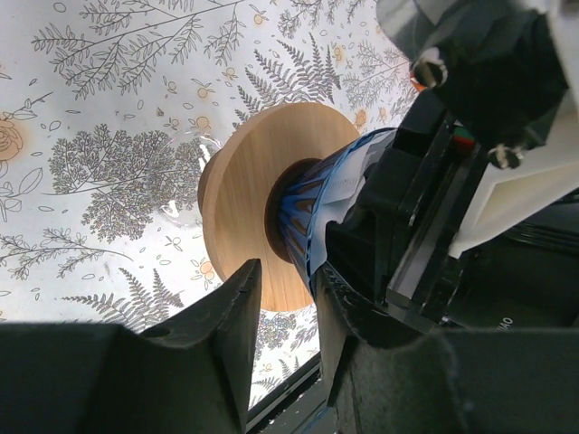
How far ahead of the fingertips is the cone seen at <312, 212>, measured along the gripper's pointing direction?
0.5 inches ahead.
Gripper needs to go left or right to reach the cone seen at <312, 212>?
Going by the photo, right.
